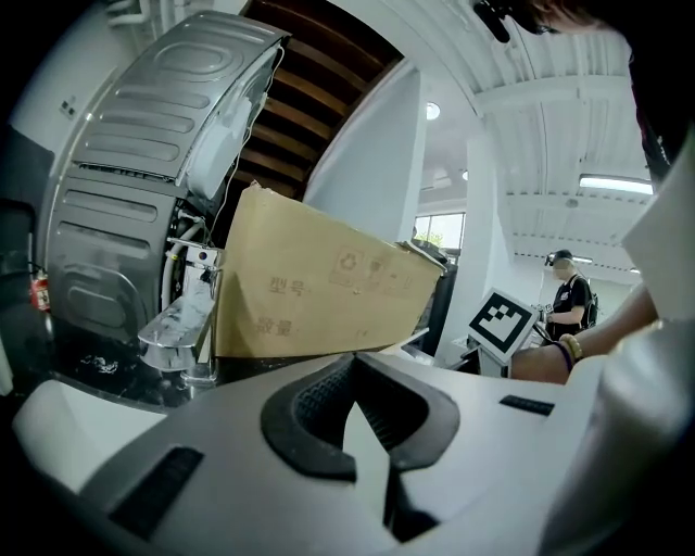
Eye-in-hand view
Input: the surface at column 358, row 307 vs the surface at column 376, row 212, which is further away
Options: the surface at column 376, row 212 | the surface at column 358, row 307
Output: the surface at column 376, row 212
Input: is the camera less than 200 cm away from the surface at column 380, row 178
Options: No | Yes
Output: Yes
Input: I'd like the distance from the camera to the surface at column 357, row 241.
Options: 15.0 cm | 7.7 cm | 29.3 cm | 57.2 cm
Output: 29.3 cm
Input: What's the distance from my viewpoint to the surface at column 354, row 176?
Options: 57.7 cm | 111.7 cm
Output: 111.7 cm
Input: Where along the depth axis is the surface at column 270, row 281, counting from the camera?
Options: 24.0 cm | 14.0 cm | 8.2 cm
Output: 24.0 cm
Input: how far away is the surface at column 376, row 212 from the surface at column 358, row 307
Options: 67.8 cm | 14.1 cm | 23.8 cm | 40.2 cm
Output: 67.8 cm
